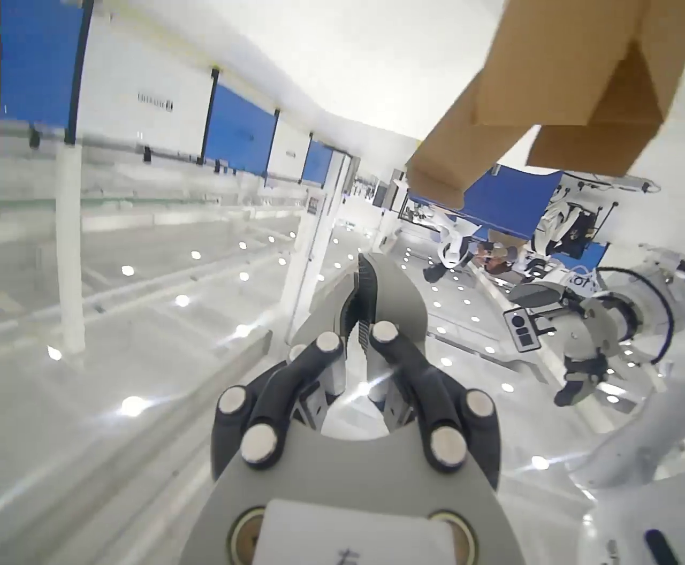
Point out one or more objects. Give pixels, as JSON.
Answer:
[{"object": "carton", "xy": [535, 79]}]

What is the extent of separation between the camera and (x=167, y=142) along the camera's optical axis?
116.80 inches

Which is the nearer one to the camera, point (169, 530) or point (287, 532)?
point (287, 532)

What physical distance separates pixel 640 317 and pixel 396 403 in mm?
391

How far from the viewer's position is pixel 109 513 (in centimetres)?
259.8

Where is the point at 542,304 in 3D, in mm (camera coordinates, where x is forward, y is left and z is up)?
(307, -229, -39)

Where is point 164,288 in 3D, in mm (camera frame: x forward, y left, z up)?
(4652, 3536, -302)

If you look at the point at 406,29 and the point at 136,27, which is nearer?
the point at 406,29

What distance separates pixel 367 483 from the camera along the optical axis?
5.2cm

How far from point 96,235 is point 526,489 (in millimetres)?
7518

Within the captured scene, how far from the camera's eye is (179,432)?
3.76 meters

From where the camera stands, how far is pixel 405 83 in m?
0.40

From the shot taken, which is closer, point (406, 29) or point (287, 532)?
point (287, 532)

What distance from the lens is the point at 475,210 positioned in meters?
1.23

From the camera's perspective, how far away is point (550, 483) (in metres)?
3.49

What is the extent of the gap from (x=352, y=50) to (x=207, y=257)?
633.8cm

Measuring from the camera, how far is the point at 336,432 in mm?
4225

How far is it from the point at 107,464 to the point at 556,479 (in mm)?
6052
